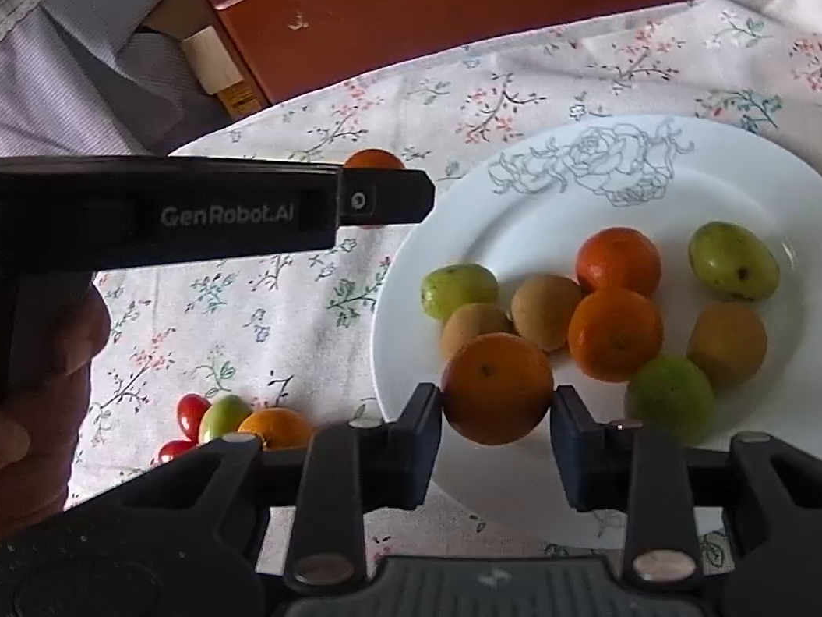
For this image, determine the depth of the orange fruit at x=498, y=383.
Answer: It's 14.3 cm away.
For the orange fruit at x=498, y=383, is its width over 1 cm?
Answer: yes
The kiwi at x=541, y=309 and the white round plate: which one is nearer to the camera?
Answer: Looks like the kiwi.
What distance separates the large orange at x=615, y=256 from the camera?
Answer: About 20.9 cm from the camera.
